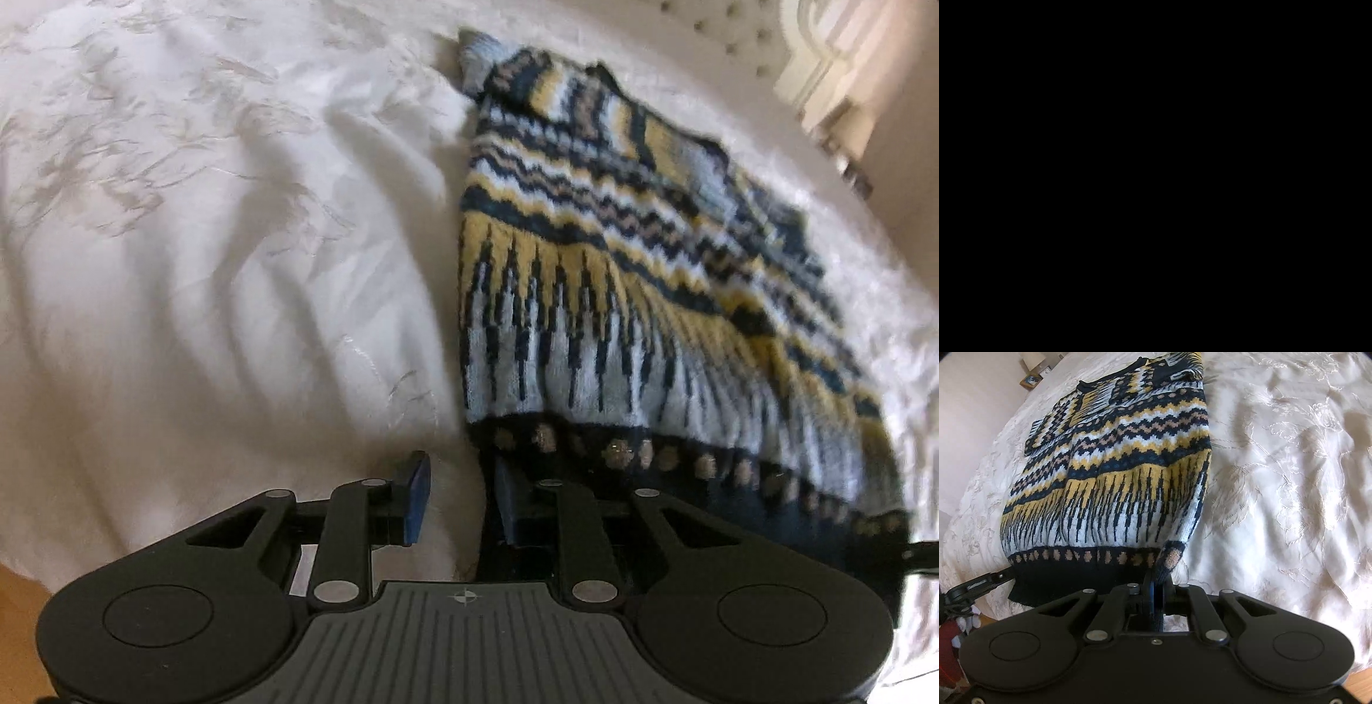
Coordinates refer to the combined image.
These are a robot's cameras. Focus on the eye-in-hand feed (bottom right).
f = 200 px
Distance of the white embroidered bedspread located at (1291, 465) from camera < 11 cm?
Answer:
No
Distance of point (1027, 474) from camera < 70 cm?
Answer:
Yes
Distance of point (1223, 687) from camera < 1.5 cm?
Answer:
No
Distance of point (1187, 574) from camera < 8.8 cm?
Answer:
No
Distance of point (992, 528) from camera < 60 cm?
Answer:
Yes
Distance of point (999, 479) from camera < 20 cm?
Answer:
No
